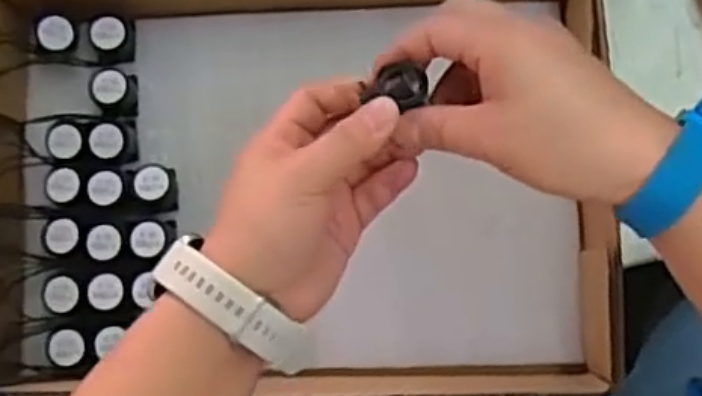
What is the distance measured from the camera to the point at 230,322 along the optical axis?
1.204ft

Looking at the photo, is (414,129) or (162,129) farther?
(162,129)

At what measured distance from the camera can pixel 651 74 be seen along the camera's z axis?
54.4 cm

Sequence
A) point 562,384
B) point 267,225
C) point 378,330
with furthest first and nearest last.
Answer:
point 378,330 > point 562,384 > point 267,225

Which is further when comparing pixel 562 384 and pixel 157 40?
pixel 157 40

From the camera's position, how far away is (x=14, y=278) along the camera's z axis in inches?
20.81

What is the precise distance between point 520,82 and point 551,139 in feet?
0.086

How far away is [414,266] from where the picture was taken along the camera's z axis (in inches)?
21.26

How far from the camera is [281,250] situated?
0.376 meters

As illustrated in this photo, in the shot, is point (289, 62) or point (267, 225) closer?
point (267, 225)

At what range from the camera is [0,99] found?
532mm

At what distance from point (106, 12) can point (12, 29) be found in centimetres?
5.6

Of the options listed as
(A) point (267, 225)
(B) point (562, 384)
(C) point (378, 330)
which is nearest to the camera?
(A) point (267, 225)

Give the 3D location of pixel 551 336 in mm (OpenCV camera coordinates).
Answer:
(117, 81, 519)

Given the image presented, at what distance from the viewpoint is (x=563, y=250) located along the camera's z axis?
520 mm

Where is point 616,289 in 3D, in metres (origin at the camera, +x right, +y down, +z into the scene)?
(0.138, 0.047, 0.461)

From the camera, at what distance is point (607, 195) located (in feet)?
1.141

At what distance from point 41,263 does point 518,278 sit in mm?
284

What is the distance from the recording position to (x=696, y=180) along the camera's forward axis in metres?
0.347

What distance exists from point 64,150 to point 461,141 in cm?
26.7

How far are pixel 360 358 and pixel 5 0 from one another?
298mm

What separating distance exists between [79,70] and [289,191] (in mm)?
245

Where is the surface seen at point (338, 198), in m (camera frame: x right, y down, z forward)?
(-0.006, 0.000, 0.421)
